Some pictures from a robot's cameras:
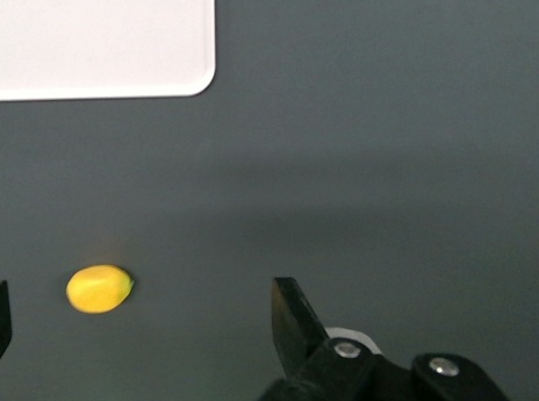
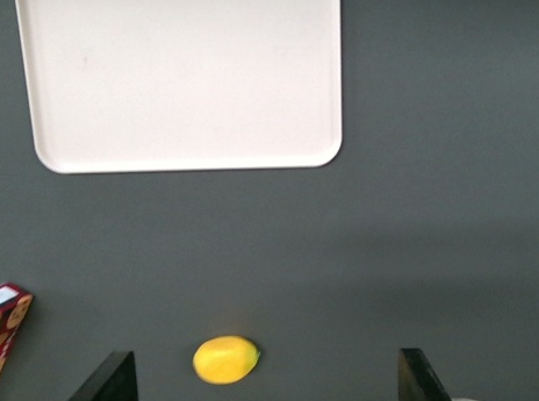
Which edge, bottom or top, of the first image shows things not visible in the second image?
bottom
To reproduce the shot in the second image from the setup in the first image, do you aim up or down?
up
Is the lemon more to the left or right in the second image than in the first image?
right
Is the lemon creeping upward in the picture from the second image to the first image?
yes
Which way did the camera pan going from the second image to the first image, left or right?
right
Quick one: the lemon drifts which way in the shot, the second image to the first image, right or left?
left
